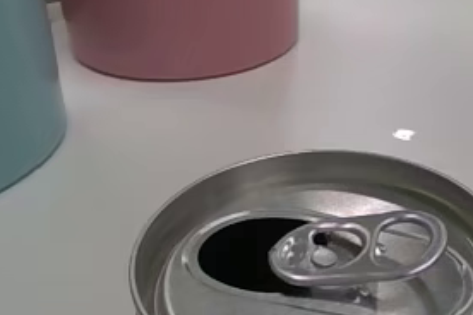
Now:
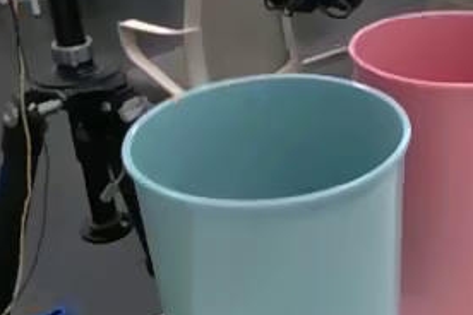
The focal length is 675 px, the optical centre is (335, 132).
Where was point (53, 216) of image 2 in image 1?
out of view
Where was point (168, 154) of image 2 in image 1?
out of view
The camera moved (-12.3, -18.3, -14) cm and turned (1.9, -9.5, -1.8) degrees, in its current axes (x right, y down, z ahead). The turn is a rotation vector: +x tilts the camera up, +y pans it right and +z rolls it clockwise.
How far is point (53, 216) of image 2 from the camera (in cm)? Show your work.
Match in image 1: out of view, so can't triangulate
Depth ~ 229.4 cm
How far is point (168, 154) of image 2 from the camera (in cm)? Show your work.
Match in image 1: out of view, so can't triangulate
Depth ~ 42.7 cm
